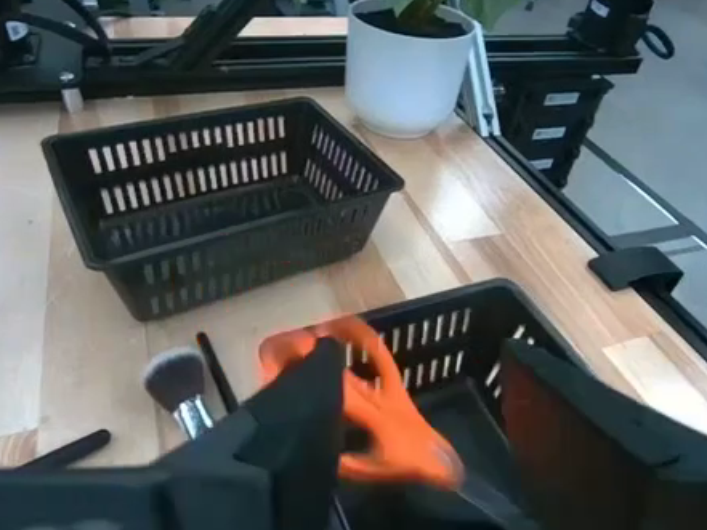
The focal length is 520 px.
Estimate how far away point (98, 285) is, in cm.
26.6
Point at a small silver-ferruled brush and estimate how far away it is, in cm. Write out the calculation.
Pixel: (175, 373)
Edge pixels: (172, 350), (181, 428)
Size in pixels = √((181 − 172)² + (428 − 350)²) = 79 px
Physical size ≈ 3.4 cm
Depth = focal length × physical size ÷ size in pixels = 520 × 3.4 ÷ 79 = 22.4 cm
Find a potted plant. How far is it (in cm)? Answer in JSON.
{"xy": [409, 34], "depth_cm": 37.5}
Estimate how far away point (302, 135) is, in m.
0.34
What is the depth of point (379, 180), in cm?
28.5
